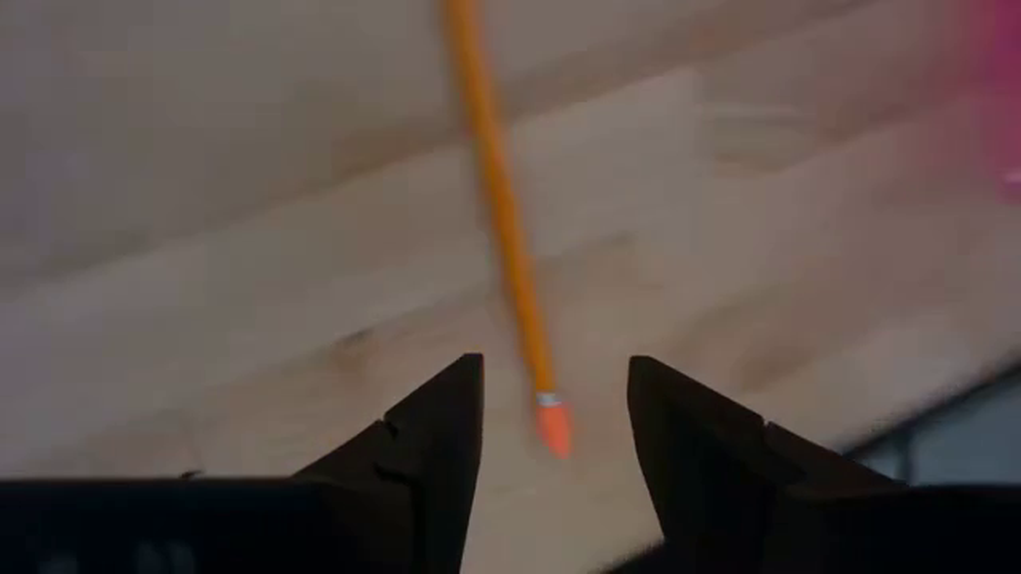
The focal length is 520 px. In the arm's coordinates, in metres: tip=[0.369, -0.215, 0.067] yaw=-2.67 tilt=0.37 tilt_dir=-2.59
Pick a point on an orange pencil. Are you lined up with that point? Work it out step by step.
Orange pencil: pixel (498, 208)
Where the gripper would land: (467, 286)
Offset right in the image ≈ 0.011 m
Offset up in the image ≈ 0.026 m
Image right, in the arm's axes = (cos(yaw), sin(yaw)) = (cos(-2.67), sin(-2.67)) = (-0.891, -0.454)
Image up, in the arm's axes = (-sin(yaw), cos(yaw)) = (0.454, -0.891)
Move = offset right × image right + offset up × image up = 0.011 × (-0.891, -0.454) + 0.026 × (0.454, -0.891) = (0.002, -0.028) m
Target = tip + move = (0.369, -0.215) + (0.002, -0.028) = (0.371, -0.243) m
Distance to move = √(0.002² + (-0.028)²) = 0.028 m
Lined up (within 0.02 m)? 0.028 ≥ 0.02, so no
